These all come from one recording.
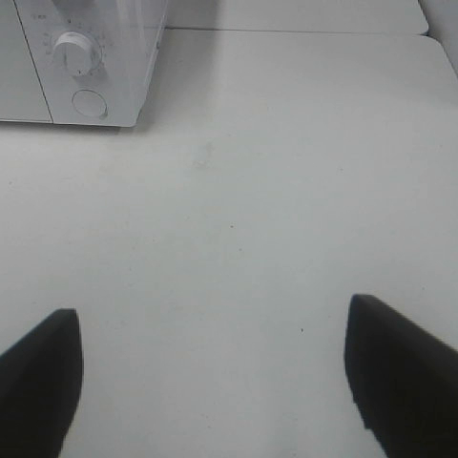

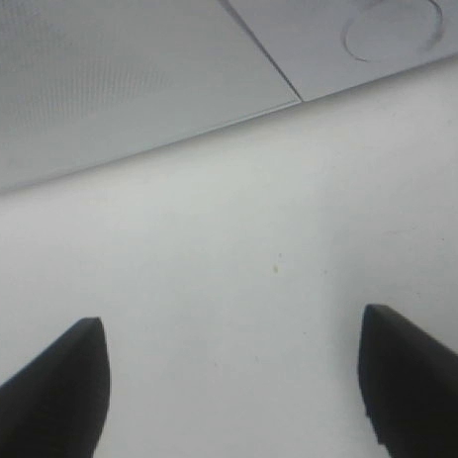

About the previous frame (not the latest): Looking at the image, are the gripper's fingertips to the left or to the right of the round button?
Right.

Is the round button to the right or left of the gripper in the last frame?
Right.

